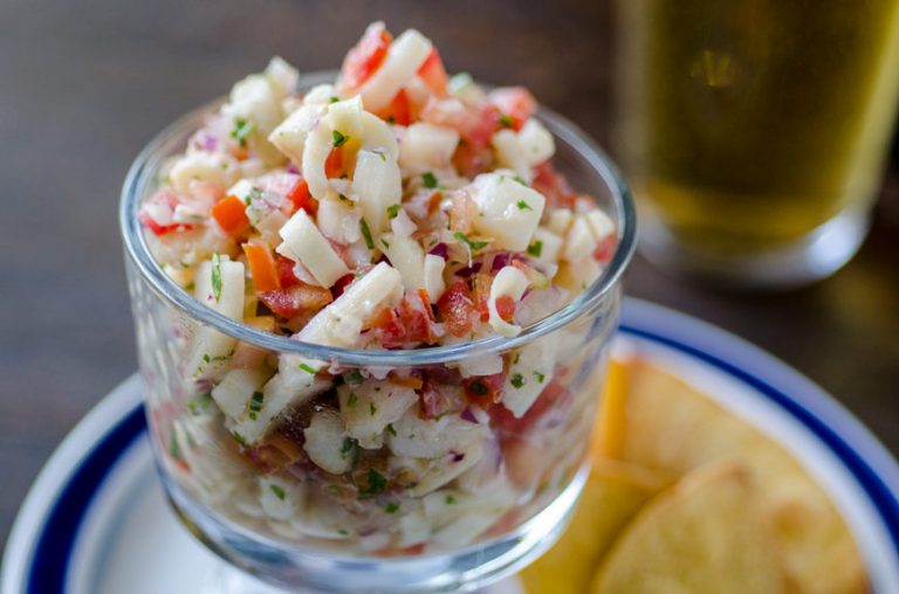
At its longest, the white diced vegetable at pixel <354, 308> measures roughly 0.020 m.
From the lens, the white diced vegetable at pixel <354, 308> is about 0.286 m away.
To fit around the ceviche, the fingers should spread 0.085 m.
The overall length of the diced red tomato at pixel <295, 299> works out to 0.013 m.
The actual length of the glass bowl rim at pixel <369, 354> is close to 0.091 m.
